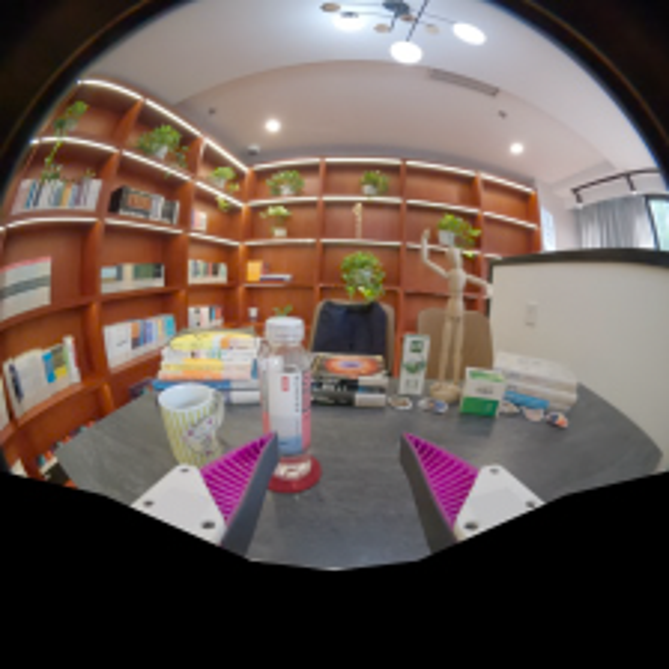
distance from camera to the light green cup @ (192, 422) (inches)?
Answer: approximately 10.6in
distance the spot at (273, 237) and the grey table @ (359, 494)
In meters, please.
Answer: approximately 2.657m
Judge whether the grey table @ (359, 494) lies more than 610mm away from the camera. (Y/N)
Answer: N
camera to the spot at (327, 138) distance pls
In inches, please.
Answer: approximately 78.9in
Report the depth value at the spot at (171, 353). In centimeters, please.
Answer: approximately 49.2cm
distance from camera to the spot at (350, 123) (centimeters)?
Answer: approximately 173.9cm
